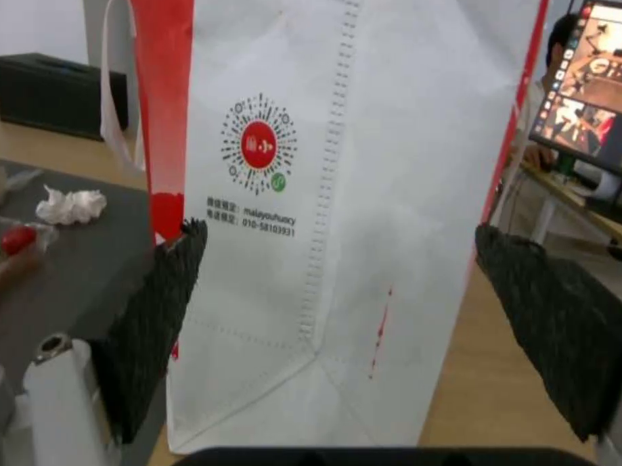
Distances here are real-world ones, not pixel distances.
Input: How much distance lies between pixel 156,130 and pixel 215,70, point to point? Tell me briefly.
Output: Straight line: 59 millimeters.
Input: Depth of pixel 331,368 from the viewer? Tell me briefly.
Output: Depth: 236 millimeters.
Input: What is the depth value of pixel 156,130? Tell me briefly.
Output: Roughly 218 millimeters.
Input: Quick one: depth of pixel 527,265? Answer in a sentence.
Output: It's roughly 96 millimeters from the lens.
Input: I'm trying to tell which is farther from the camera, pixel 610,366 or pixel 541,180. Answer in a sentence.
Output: The farther one is pixel 541,180.
